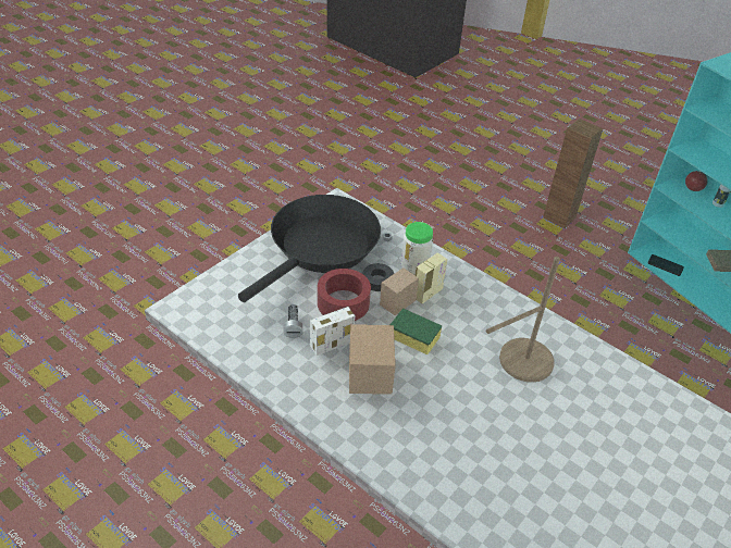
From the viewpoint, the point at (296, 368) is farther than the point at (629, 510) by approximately 0.19 m.
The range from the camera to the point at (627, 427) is 1.34 m.
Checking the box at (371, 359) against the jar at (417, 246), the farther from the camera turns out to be the jar.
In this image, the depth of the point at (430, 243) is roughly 1.55 m.
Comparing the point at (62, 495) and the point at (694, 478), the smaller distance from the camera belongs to the point at (694, 478).
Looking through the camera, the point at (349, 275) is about 1.53 m away.
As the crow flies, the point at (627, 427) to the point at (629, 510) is 0.17 m.
